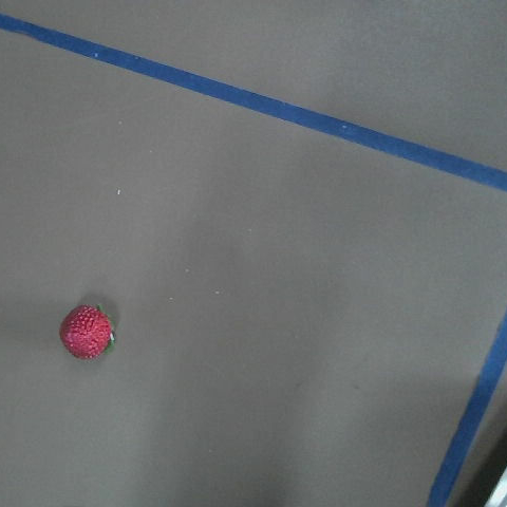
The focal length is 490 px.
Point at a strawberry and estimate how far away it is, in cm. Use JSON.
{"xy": [88, 335], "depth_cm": 29.1}
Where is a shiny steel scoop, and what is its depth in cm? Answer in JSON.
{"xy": [505, 491], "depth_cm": 24.8}
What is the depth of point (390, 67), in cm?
27.9
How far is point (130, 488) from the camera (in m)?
0.31
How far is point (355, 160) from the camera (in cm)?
28.2
